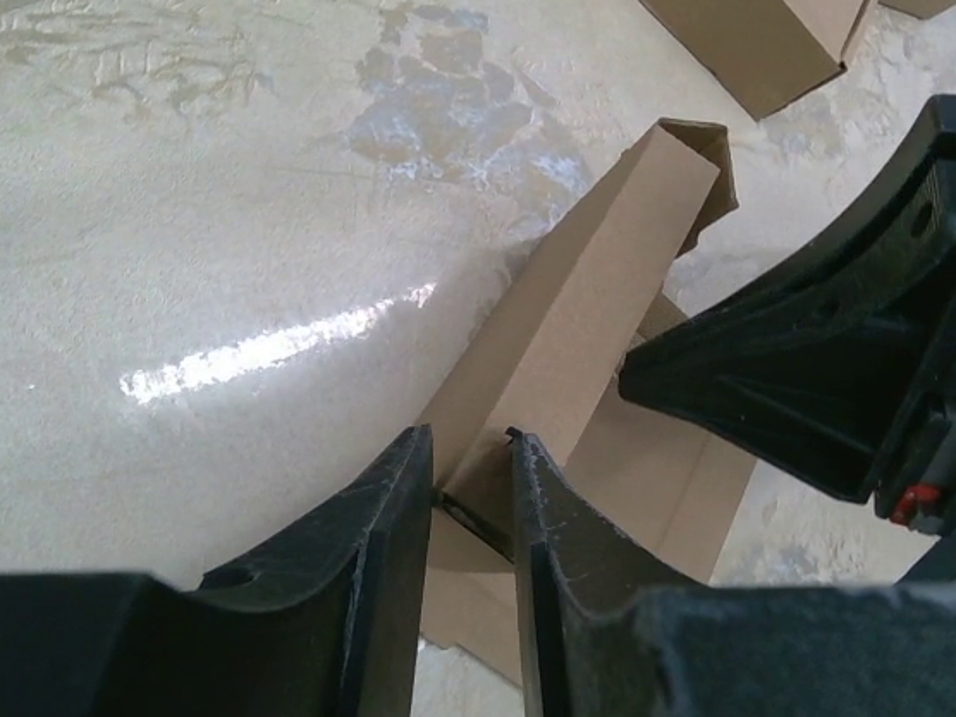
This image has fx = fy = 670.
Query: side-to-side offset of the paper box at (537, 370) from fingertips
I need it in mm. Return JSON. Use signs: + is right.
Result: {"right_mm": 15}
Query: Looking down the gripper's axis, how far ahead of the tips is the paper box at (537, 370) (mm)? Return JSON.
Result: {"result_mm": 18}
